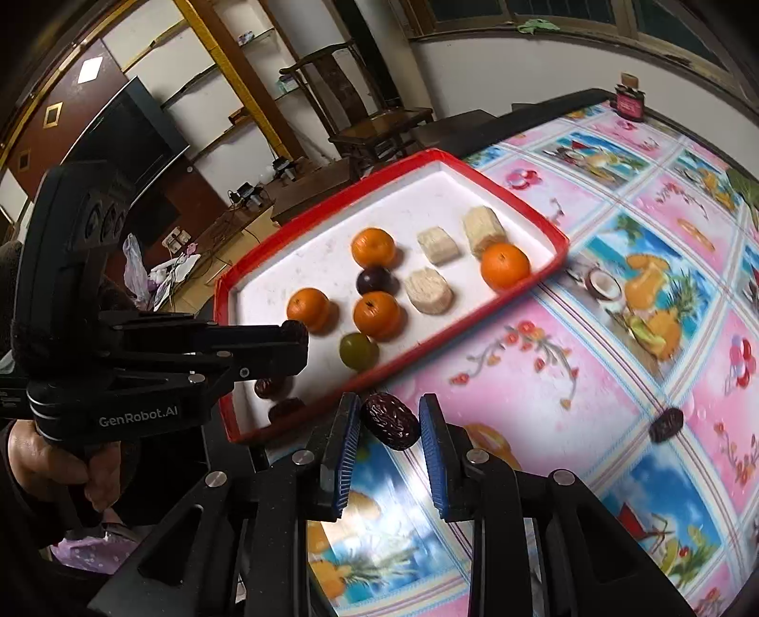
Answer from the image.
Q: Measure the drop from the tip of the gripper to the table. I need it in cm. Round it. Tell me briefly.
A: I'd estimate 6 centimeters.
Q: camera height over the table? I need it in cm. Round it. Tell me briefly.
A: It's 18 centimeters up.
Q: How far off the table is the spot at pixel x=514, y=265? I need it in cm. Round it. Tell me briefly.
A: Its height is 3 centimeters.
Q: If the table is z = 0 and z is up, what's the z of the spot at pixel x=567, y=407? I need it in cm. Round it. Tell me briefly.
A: It's 0 centimeters up.
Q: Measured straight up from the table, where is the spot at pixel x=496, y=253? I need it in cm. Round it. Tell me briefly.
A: Its height is 3 centimeters.
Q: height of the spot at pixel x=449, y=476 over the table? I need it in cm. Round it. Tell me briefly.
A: It's 10 centimeters up.
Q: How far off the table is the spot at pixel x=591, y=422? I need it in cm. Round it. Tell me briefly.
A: Its height is 0 centimeters.
